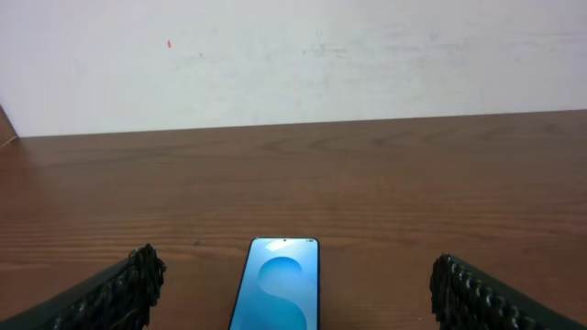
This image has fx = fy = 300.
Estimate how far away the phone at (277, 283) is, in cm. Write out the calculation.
Physical span ~ 7.3 cm
Edges: (240, 283), (319, 283)
Span in pixels = 319 - 240 = 79 px
Distance from the camera = focal length * physical span / span in pixels = 300 * 7.3 / 79 = 27.7 cm
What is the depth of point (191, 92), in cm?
57.5
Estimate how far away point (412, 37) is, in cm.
54.8
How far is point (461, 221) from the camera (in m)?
0.348
